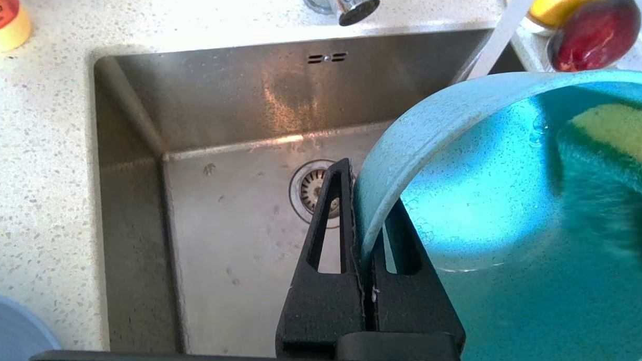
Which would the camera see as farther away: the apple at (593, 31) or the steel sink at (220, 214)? the steel sink
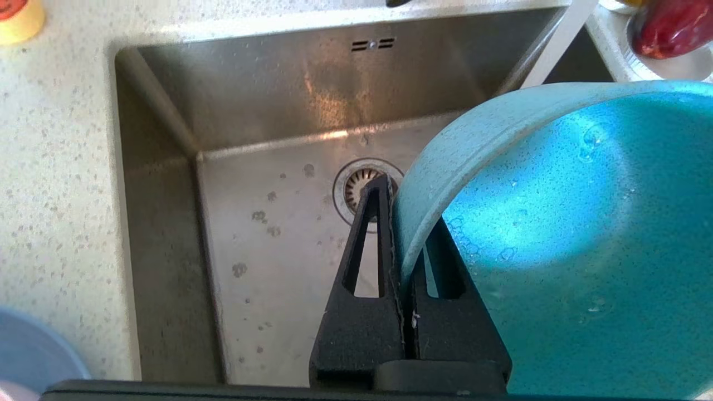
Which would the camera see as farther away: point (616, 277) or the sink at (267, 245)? the sink at (267, 245)
